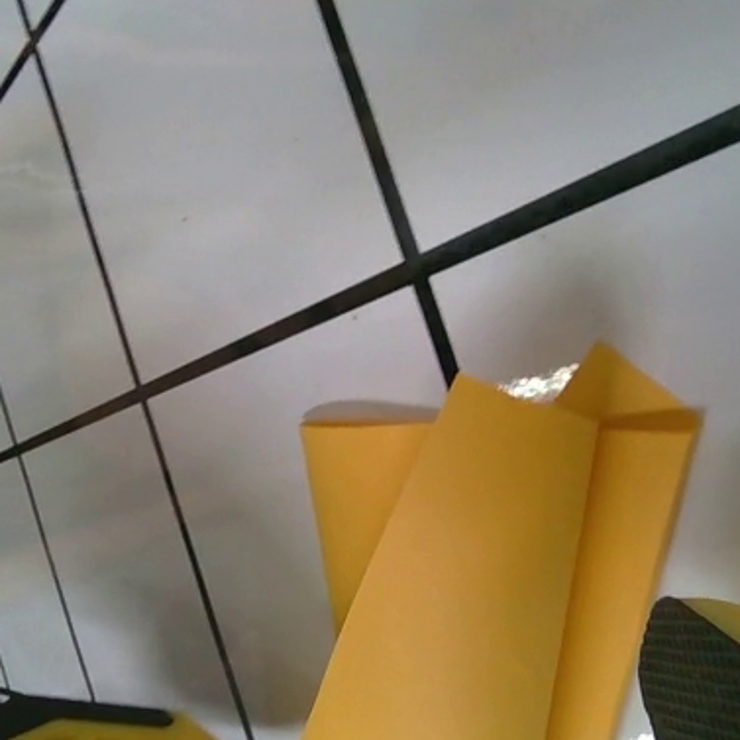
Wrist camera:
Prompt: Does the end effector need a leftward or rightward shift to align with the paper plane at (507,625)? Answer in a sentence.
Response: To grasp the paper plane at (507,625), the jaws have to slide right.

Prompt: In the direction the gripper is pointing, how far off is the paper plane at (507,625)? Answer in millimetres. A rough figure will do. Answer in a sentence.
Response: The fingertips would come level with the paper plane at (507,625) after a forward move of 16mm.

